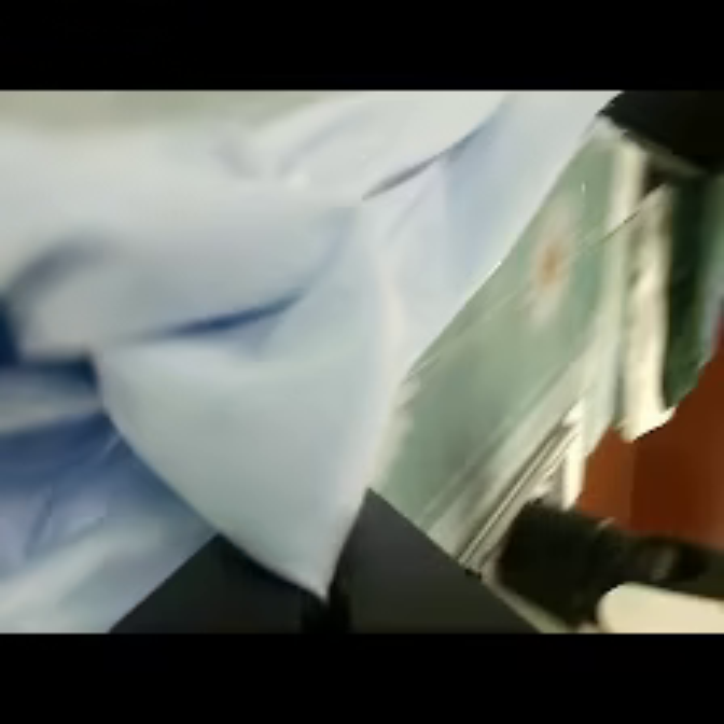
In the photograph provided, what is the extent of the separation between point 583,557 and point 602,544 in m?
0.019

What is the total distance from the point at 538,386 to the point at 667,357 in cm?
38.9

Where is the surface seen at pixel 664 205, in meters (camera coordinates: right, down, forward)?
(0.395, -0.205, 0.937)

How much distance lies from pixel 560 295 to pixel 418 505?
0.295m

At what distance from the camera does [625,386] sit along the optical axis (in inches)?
41.38

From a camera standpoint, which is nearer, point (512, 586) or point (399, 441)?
point (399, 441)

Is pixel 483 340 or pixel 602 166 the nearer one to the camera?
pixel 483 340

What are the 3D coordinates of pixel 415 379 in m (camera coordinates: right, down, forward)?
(0.051, 0.003, 0.507)

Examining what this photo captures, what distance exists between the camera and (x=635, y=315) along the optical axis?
3.295 feet

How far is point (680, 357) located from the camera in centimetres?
102.9

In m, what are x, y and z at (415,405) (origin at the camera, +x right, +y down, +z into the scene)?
(0.052, 0.021, 0.515)

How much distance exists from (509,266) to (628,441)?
647 millimetres

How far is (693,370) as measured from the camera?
1.033 meters

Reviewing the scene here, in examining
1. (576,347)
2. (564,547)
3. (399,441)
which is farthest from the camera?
(576,347)

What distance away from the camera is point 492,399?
0.639m

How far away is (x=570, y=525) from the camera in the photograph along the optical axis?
2.210 ft

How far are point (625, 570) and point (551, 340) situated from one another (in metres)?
0.236

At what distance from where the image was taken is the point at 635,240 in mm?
947

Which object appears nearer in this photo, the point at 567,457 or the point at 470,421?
the point at 470,421

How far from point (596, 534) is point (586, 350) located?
0.276 metres

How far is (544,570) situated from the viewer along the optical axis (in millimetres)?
652

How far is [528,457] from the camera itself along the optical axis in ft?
2.488

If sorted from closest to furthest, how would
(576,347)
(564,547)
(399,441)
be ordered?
(399,441) < (564,547) < (576,347)
